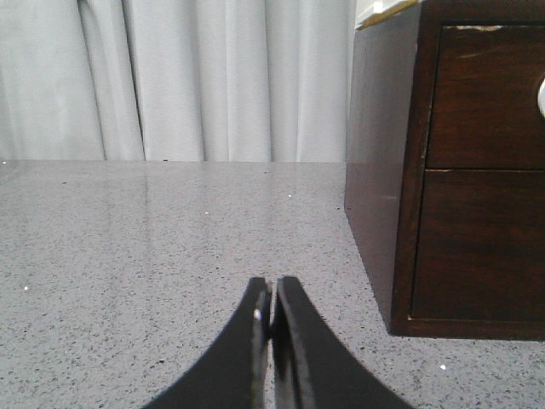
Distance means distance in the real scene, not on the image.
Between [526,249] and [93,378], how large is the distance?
0.884 feet

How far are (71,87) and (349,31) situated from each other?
46.9 centimetres

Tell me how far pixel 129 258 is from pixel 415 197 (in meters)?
0.27

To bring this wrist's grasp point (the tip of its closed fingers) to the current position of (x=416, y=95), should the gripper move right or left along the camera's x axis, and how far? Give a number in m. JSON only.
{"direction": "right", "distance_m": 0.082}

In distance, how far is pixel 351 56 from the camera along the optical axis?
2.253ft

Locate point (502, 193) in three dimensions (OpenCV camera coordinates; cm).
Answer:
(13.6, 0.4, 25.0)

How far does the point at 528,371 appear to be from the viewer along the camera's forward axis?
0.825ft

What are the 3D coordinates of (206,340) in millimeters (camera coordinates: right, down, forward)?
(-44, 101, 279)

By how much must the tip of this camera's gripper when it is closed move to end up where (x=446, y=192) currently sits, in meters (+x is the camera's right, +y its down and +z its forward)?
(0.104, -0.030, 0.136)

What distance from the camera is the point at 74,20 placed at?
67.6 cm

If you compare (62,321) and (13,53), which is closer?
(62,321)

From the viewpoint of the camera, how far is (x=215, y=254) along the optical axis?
1.310 ft

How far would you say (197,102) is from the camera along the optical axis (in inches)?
28.26

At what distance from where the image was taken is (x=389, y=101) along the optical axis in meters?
0.29

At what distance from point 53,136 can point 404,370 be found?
0.70 m

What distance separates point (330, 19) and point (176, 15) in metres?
0.24

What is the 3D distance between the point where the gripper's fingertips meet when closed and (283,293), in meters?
0.02

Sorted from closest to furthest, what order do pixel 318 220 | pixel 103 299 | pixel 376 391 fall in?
1. pixel 376 391
2. pixel 103 299
3. pixel 318 220

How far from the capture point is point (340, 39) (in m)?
0.68

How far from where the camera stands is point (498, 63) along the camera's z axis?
23.2 centimetres

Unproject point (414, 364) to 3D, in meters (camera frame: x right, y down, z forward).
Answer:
(0.086, 0.108, 0.258)

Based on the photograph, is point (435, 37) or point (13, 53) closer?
point (435, 37)

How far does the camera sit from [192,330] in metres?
0.29

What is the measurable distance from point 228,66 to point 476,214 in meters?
0.52

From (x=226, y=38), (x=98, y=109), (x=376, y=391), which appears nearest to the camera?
(x=376, y=391)

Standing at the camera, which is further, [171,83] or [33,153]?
[33,153]

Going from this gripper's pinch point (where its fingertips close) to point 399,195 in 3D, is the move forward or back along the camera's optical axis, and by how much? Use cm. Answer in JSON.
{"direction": "forward", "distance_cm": 14.0}
